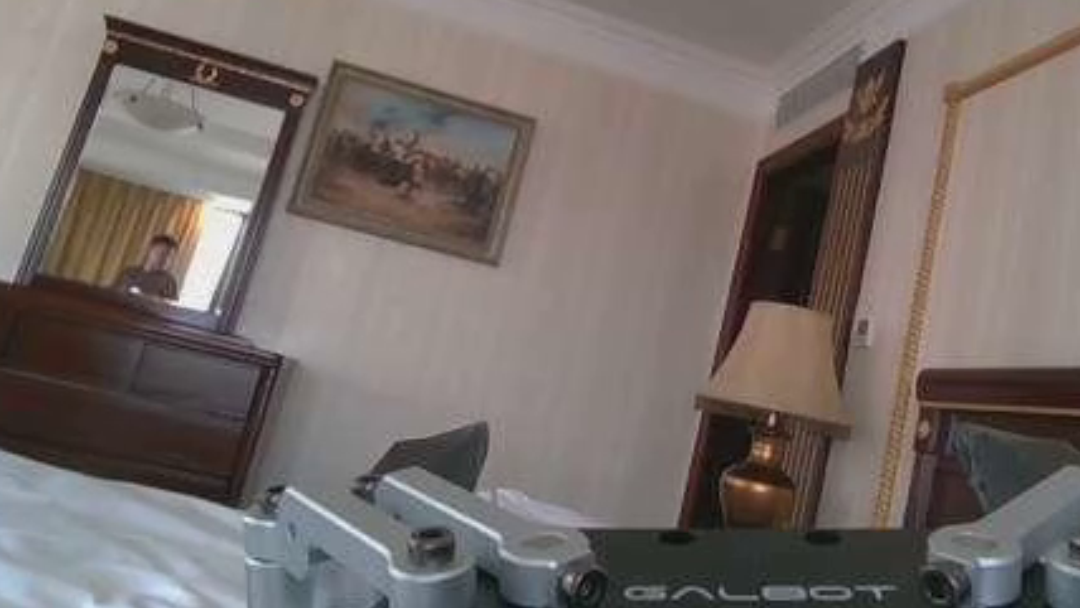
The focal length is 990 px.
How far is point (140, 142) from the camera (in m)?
3.47
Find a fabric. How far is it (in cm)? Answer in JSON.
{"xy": [114, 215], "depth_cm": 341.5}
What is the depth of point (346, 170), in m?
3.70
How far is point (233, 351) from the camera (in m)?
3.07
